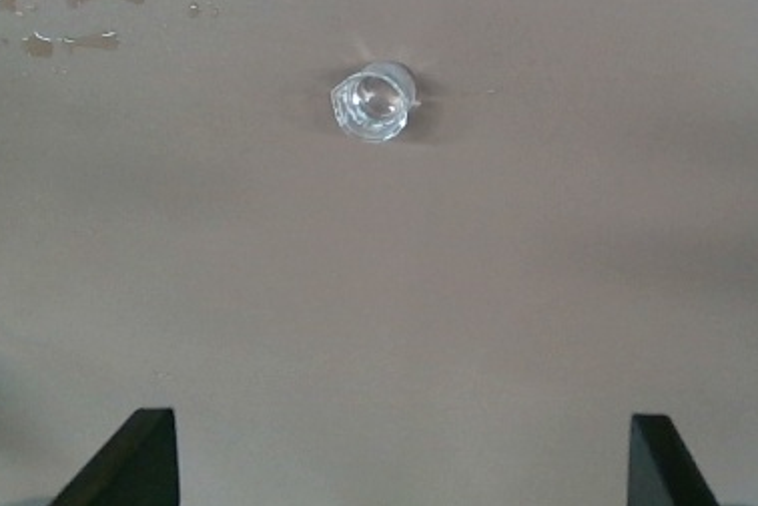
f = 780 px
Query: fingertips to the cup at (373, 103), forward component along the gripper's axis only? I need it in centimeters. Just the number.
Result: 40.6
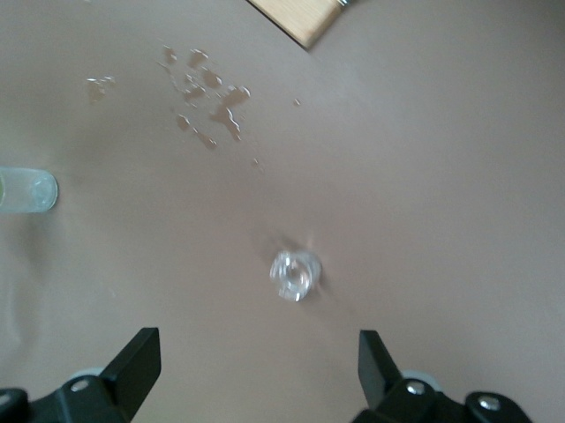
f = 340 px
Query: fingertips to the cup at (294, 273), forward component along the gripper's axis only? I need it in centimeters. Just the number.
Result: 26.5
